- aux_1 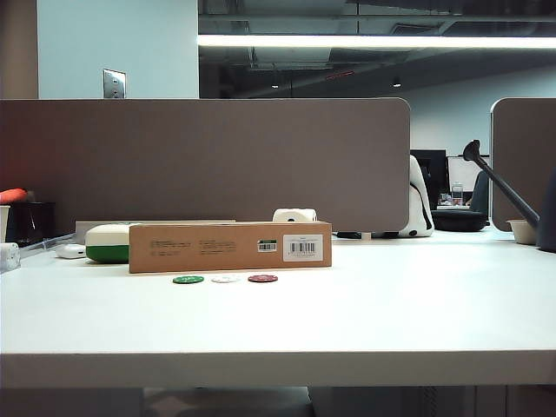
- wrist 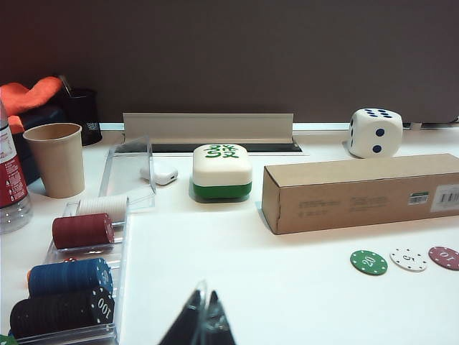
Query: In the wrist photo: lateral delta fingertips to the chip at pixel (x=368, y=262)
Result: 15.4 centimeters to the right
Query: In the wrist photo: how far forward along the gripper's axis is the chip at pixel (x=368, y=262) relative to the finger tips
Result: around 20.5 centimeters
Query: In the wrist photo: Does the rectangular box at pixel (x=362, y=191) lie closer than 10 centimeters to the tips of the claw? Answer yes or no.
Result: no
